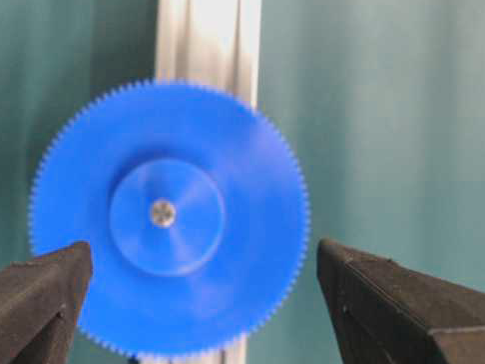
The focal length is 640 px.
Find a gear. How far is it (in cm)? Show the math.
Pixel: (181, 186)
Edges: (99, 98), (244, 334)
Apparent size = √((244 − 99)² + (334 − 98)²) = 277 px
True size ≈ 15.1 cm
Distance = focal length × true size ÷ apparent size = 640 × 15.1 ÷ 277 = 34.9 cm
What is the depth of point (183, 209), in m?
0.34
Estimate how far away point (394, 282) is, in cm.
12.3
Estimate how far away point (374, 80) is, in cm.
40.3
